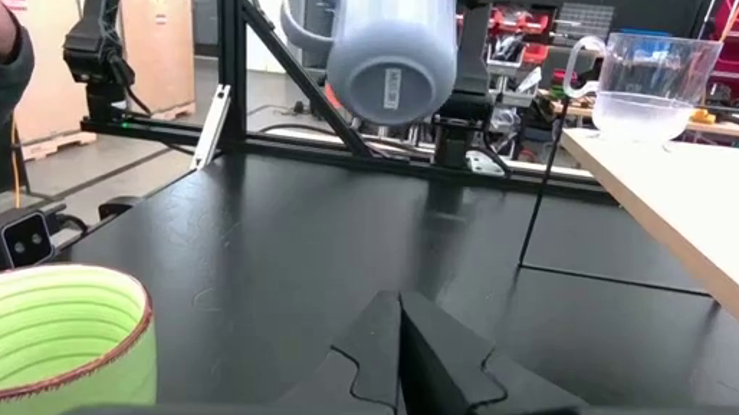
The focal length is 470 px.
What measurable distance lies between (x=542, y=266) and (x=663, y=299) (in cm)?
11.1

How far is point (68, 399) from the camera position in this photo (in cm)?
15.0

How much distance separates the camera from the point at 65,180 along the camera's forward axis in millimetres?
2921

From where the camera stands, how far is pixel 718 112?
209.6 centimetres

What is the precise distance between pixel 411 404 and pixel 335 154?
0.685 meters

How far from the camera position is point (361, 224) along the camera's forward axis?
1.789ft

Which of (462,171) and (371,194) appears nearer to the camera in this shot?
(371,194)

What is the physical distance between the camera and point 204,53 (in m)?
4.134

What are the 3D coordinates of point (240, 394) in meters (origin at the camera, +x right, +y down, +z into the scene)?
(-0.082, 0.118, 0.287)

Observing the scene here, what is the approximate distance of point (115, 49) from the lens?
781mm

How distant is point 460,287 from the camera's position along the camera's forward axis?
17.09 inches

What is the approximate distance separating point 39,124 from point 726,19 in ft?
15.605

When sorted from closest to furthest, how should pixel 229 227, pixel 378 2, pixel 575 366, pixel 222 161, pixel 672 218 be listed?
pixel 672 218 < pixel 378 2 < pixel 575 366 < pixel 229 227 < pixel 222 161

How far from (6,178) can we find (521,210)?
3139mm

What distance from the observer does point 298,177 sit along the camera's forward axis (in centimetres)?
68.5

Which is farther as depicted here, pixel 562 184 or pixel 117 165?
pixel 117 165

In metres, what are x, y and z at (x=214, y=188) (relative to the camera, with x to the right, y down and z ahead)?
(-0.205, -0.024, 0.612)

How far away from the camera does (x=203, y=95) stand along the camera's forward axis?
4.025 meters

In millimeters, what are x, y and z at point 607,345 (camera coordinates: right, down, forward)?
(189, 110, 373)

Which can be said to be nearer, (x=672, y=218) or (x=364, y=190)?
(x=672, y=218)

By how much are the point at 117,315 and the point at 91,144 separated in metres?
4.006

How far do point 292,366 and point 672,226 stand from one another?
0.783 ft

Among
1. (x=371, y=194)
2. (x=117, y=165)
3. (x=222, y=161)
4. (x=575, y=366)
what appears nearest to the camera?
(x=575, y=366)
